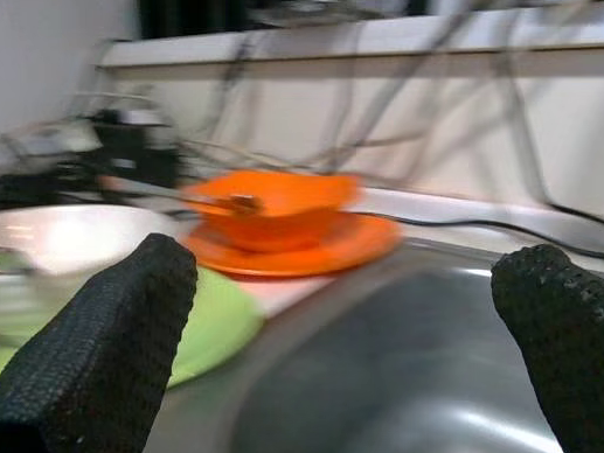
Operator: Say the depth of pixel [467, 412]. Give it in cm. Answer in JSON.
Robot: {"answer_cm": 45.5}
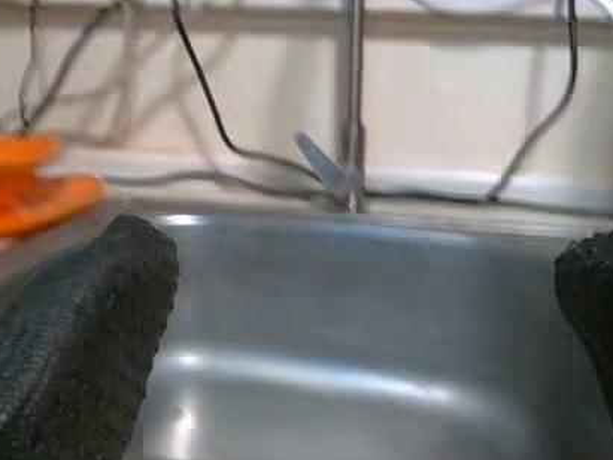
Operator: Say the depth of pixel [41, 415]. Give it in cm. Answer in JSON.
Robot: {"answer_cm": 6.2}
